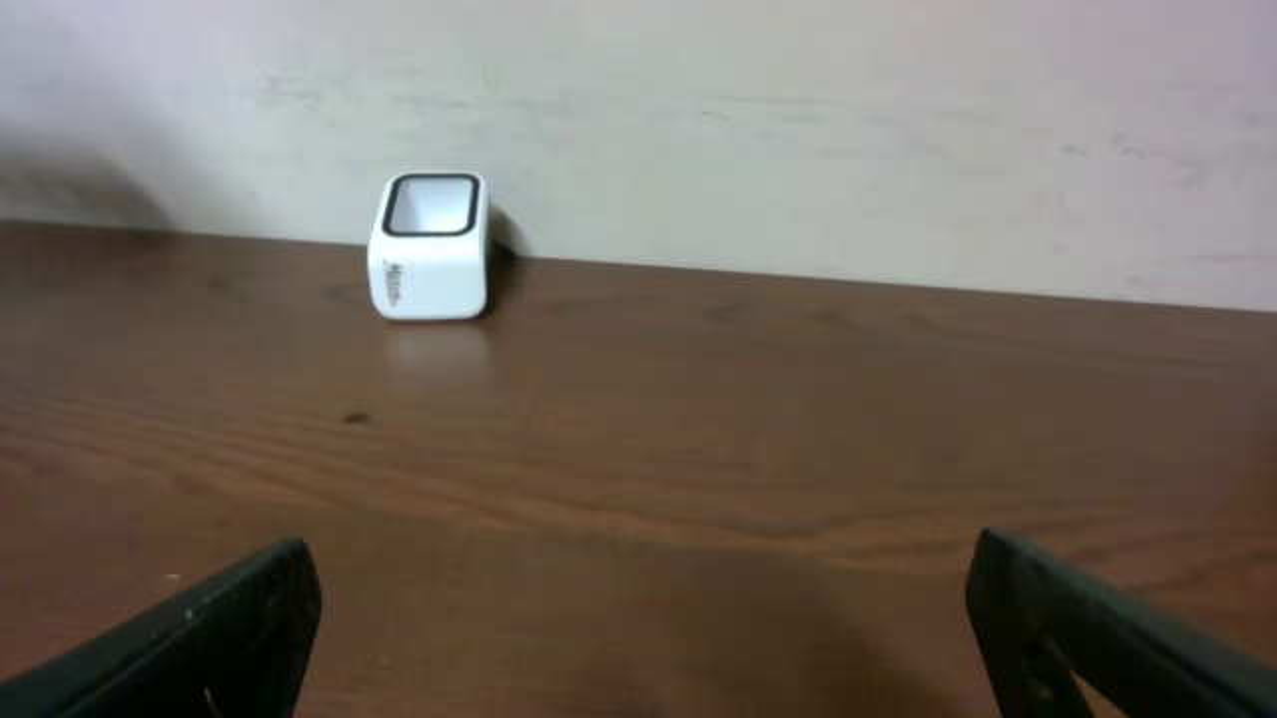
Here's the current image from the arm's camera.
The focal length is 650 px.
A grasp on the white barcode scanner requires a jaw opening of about 9 centimetres.
